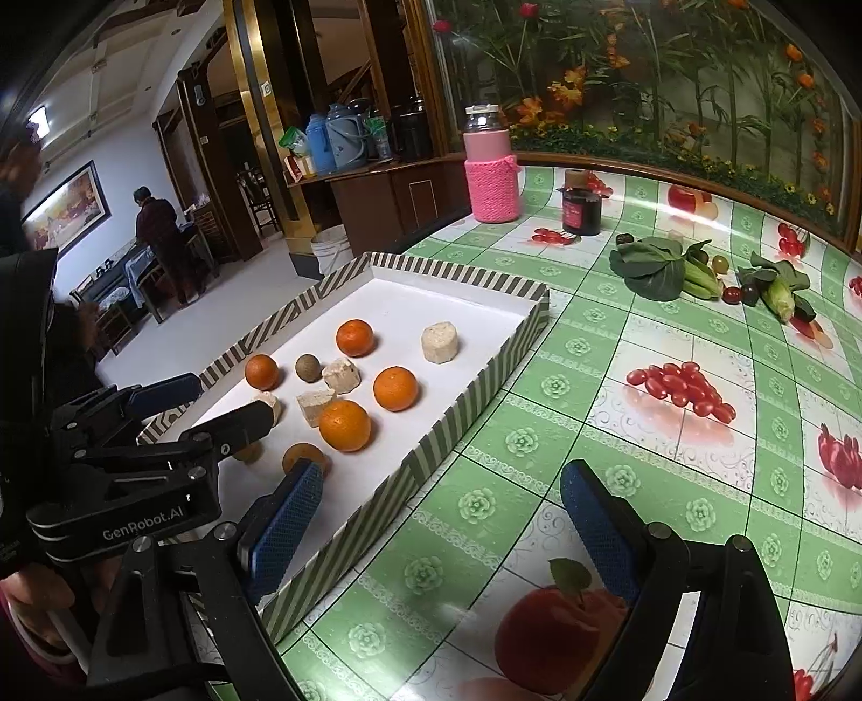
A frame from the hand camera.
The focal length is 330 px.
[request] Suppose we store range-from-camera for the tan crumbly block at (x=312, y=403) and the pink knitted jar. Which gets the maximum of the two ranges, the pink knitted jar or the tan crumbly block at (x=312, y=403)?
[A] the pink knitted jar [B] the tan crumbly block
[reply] [A] the pink knitted jar
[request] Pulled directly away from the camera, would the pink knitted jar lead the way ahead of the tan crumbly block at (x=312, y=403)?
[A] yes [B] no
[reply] [A] yes
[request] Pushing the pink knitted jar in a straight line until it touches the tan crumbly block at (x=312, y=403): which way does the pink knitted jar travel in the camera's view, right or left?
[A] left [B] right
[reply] [A] left
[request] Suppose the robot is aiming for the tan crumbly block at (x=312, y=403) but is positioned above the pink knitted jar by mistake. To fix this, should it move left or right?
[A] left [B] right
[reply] [A] left
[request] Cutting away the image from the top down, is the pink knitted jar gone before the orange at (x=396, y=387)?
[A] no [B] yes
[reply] [B] yes
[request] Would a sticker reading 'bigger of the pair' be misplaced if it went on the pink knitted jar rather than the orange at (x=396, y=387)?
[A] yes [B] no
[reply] [B] no
